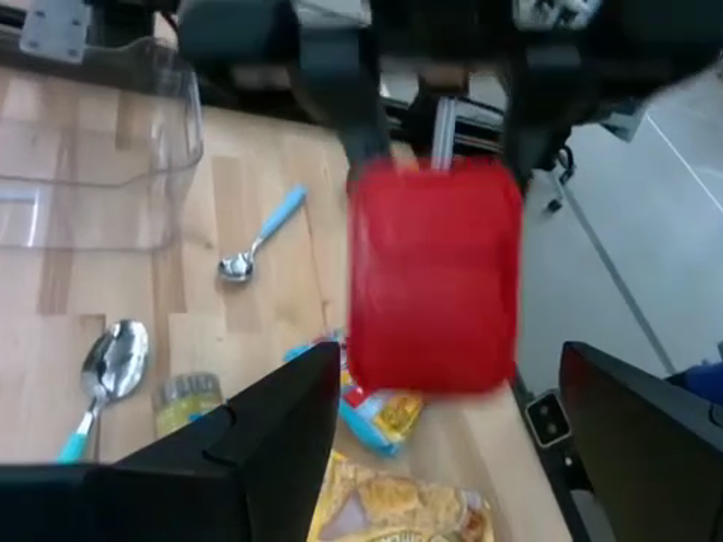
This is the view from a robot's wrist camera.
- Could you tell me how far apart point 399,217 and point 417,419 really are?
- 0.334 metres
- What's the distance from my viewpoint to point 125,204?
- 0.460 metres
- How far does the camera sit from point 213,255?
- 0.460 metres
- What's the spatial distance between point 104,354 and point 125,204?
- 0.161 metres
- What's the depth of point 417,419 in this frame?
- 0.431 metres
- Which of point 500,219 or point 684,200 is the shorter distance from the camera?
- point 500,219
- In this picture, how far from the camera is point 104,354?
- 0.356 metres
